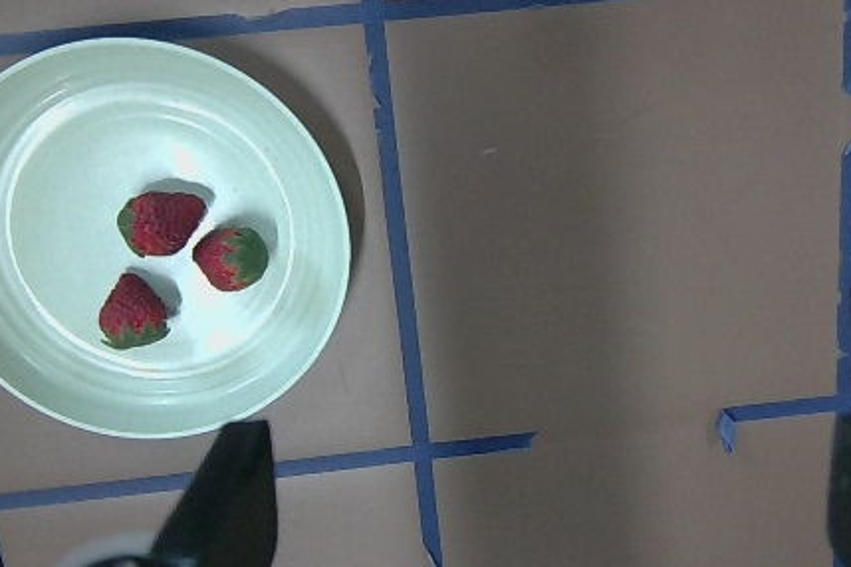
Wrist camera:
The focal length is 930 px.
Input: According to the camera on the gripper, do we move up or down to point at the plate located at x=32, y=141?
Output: up
